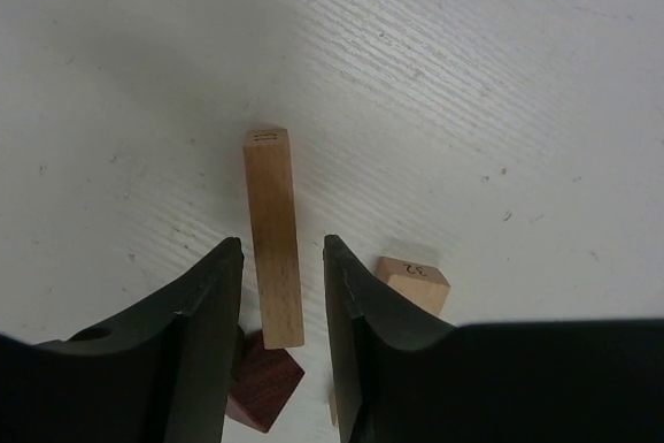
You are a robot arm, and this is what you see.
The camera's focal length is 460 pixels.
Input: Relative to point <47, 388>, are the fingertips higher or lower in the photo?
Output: Higher
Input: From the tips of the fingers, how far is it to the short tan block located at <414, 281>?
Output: 0.054 m
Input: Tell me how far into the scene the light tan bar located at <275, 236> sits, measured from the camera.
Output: 0.145 m
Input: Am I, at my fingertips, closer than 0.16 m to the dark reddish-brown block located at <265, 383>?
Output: Yes
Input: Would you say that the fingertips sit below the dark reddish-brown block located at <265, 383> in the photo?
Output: No
